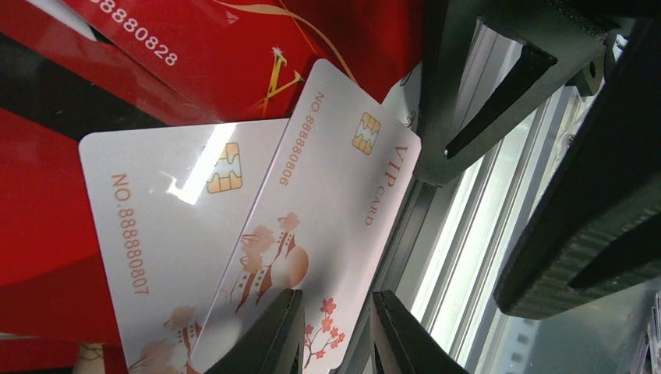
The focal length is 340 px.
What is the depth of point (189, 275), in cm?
8.0
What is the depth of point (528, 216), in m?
0.182
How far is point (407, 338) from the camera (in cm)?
6.4
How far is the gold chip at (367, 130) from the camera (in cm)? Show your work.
Physical span: about 1.2 cm
Edge pixels: (360, 150), (373, 117)
Span in pixels = sqrt((373 - 360)^2 + (150 - 117)^2) = 35 px
Depth = focal length * physical span / span in pixels = 340 * 1.2 / 35 = 11.7 cm
